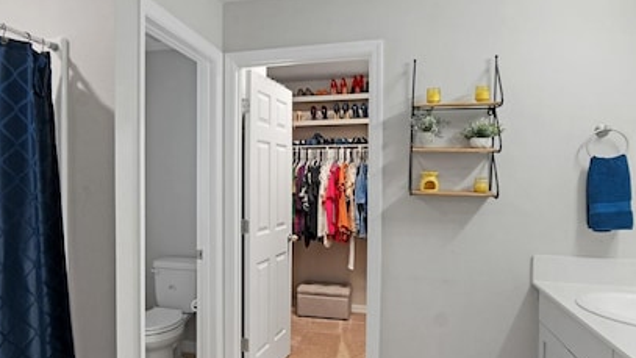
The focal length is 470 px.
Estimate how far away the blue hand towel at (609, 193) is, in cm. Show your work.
Edge pixels: (607, 157), (610, 232)
True size ≈ 33.4 cm
Size in pixels = √((610 - 607)² + (232 - 157)²) = 75 px
Depth = focal length · true size / size in pixels = 470 · 33.4 / 75 = 209.3 cm
